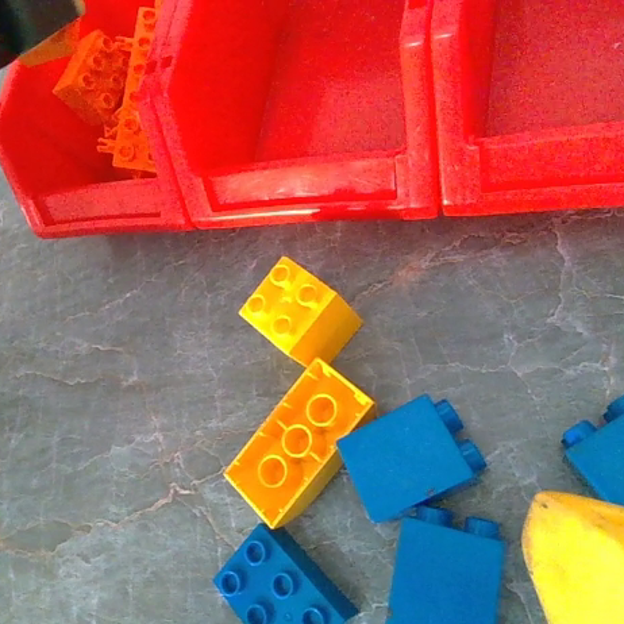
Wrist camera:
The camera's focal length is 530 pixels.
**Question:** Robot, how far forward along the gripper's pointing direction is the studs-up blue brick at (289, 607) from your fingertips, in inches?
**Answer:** ~2.4 inches

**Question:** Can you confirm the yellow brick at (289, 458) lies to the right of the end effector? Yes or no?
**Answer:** yes

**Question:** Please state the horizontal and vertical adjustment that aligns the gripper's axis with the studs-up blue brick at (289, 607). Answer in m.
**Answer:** right by 0.011 meters / down by 0.111 meters

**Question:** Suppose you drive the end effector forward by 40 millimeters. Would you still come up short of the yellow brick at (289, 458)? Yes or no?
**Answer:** yes

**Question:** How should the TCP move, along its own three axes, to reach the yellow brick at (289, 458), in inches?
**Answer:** right by 0.5 inches / down by 2.9 inches / forward by 4.0 inches

